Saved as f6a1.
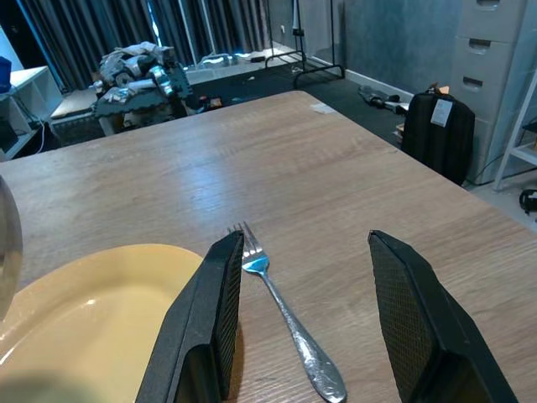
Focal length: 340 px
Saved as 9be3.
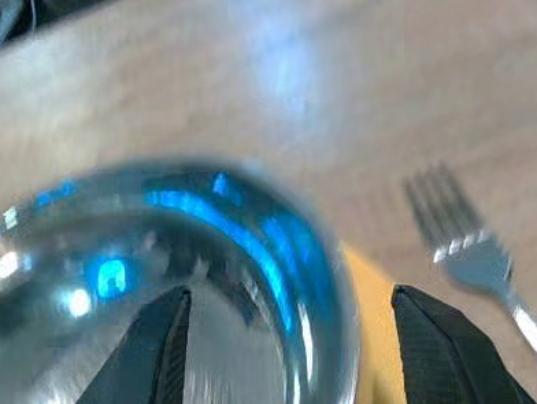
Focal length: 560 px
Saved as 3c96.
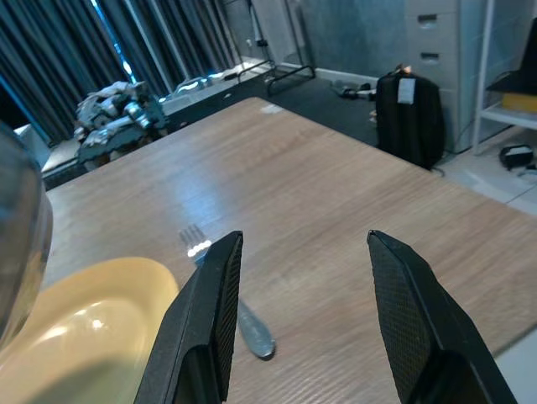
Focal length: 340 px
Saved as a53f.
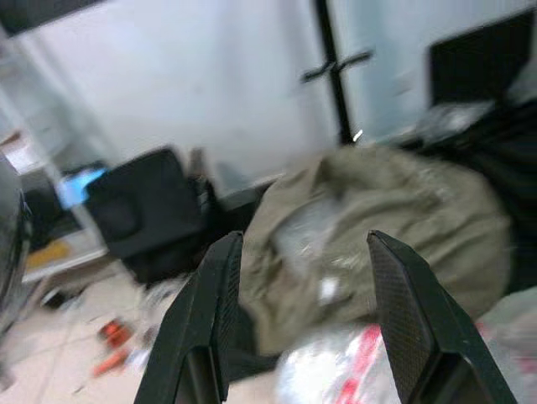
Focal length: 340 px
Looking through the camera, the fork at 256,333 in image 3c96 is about twenty-three centimetres away.
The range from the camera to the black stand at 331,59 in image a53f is one hundred seventeen centimetres.
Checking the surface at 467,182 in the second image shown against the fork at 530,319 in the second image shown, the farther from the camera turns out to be the surface at 467,182 in the second image shown.
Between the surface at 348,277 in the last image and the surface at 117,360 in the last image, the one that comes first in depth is the surface at 348,277 in the last image.
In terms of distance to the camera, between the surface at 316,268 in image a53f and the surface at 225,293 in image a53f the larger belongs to the surface at 316,268 in image a53f.
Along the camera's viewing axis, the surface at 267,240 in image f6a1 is thirty-one centimetres out.
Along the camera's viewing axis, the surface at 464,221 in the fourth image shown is seventy-one centimetres out.
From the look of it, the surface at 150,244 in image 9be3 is twenty centimetres from the camera.
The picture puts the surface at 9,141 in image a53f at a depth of one hundred twenty-nine centimetres.
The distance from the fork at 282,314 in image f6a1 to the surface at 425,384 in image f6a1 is seventeen centimetres.
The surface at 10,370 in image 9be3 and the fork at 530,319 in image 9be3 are eighteen centimetres apart.
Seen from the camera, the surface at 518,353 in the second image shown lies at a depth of seventeen centimetres.
